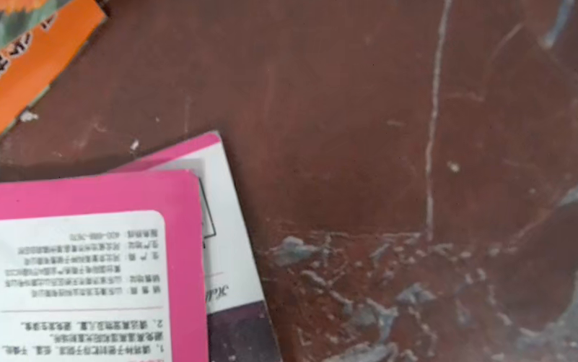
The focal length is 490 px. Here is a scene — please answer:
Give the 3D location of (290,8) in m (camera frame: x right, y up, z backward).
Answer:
(-0.001, 0.040, -0.132)

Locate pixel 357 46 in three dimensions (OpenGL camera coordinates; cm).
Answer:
(1.6, 3.0, -13.0)

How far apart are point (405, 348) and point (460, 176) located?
0.142 feet

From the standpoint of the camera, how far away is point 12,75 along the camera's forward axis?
0.140 metres

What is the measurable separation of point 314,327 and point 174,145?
0.061 m

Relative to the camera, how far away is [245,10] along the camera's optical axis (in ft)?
0.439

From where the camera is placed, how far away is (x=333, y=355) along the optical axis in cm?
13.0

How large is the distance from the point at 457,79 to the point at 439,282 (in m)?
0.047

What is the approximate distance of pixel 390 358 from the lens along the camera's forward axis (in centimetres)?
12.8

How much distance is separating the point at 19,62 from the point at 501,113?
130 millimetres

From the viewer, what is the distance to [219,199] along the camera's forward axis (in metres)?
0.132

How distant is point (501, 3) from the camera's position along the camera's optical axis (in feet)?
0.415

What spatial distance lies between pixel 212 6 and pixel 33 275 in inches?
3.33

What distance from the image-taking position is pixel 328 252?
0.427ft

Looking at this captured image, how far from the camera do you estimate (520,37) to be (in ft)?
0.413

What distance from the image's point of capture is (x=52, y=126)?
5.54 inches

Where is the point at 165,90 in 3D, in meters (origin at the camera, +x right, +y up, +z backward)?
(-0.035, 0.022, -0.136)

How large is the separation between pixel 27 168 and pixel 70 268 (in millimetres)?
34
